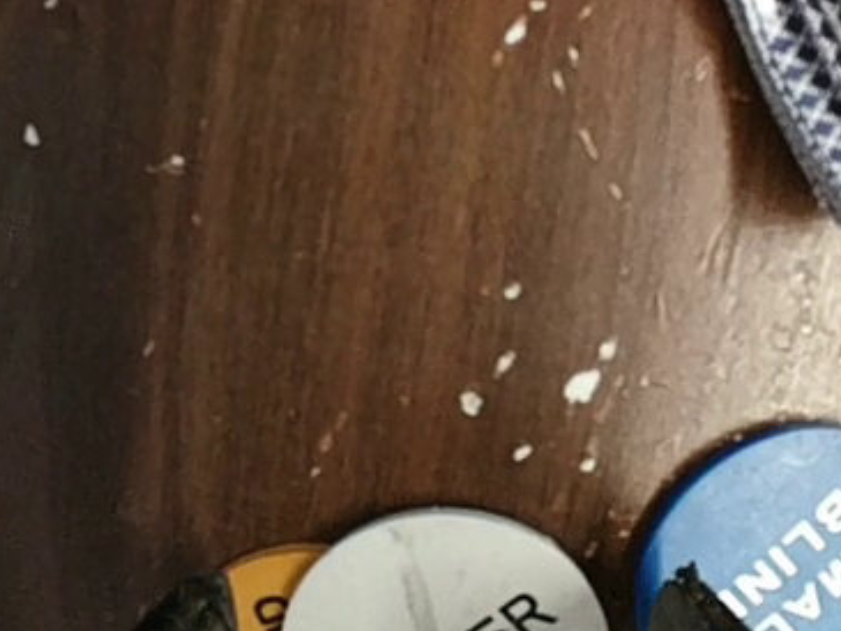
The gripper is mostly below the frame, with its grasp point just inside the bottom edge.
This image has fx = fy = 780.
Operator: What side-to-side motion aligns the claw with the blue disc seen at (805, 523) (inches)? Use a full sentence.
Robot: Measured sideways from the fingers, the position of the blue disc seen at (805, 523) is 2.1 inches right.
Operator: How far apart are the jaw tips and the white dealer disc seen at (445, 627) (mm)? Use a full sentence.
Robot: Measured at the fingertips, my distance to the white dealer disc seen at (445, 627) is 6 millimeters.
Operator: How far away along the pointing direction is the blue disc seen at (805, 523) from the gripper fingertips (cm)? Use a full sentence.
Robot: Only counting the approach direction, the blue disc seen at (805, 523) is forward of the fingertip plane by 0.9 centimeters.
